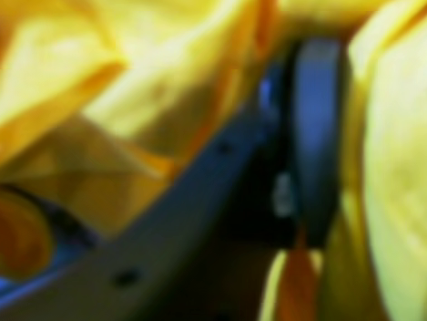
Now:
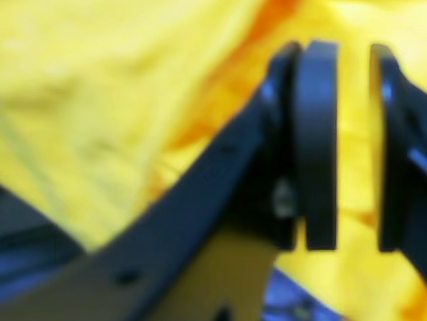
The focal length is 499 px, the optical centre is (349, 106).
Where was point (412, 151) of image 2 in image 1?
on the gripper
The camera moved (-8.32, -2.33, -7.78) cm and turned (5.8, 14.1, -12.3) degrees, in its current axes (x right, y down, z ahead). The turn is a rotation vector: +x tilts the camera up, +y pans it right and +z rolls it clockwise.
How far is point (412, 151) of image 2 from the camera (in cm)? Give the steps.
Same point in image 1: it moves with the camera, so can't triangulate
Depth by eye ≈ 8.8 cm
